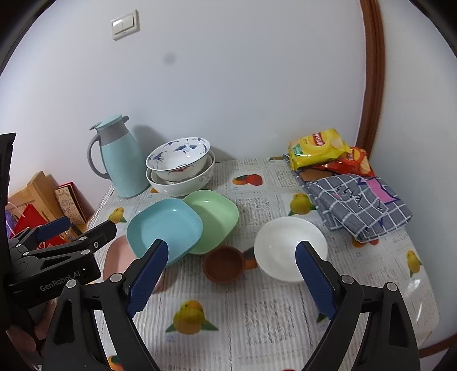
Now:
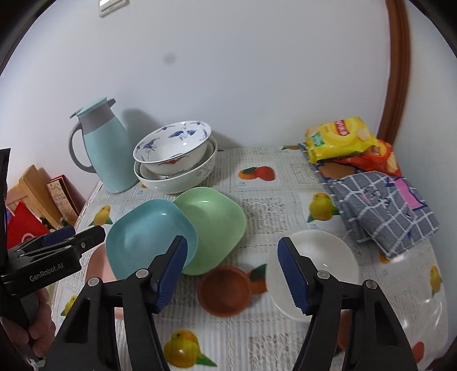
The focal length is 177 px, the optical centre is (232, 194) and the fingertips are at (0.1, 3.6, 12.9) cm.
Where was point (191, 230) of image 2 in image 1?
[198, 221]
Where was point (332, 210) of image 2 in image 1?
[310, 206]
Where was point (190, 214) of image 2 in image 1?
[194, 211]
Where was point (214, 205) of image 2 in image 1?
[213, 203]
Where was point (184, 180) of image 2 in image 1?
[190, 185]
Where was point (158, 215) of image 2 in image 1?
[171, 211]
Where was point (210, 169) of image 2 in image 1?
[209, 176]
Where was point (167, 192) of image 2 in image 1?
[174, 195]
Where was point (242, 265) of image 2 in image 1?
[236, 248]
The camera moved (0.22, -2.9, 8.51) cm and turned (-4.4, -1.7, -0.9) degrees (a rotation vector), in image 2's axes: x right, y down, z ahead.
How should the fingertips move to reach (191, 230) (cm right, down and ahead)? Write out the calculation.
Same point in image 1: (198, 221)
Lens distortion: too large to triangulate
Depth ~ 23.6 cm
Right of the camera ~ -5.6 cm
Down from the camera ~ 5.0 cm
Offset = (right, down, depth) - fingertips = (-5.6, 5.0, 23.6) - (0.1, 3.6, 12.9) = (-5.7, 1.4, 10.7) cm
Between the fingers? no
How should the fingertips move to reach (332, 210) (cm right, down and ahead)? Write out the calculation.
Same point in image 1: (310, 206)
Lens distortion: too large to triangulate
Depth ~ 30.2 cm
Right of the camera ~ 19.4 cm
Down from the camera ~ 3.1 cm
Offset = (right, down, depth) - fingertips = (19.4, 3.1, 30.2) - (0.1, 3.6, 12.9) = (19.3, -0.5, 17.3) cm
Between the fingers? no
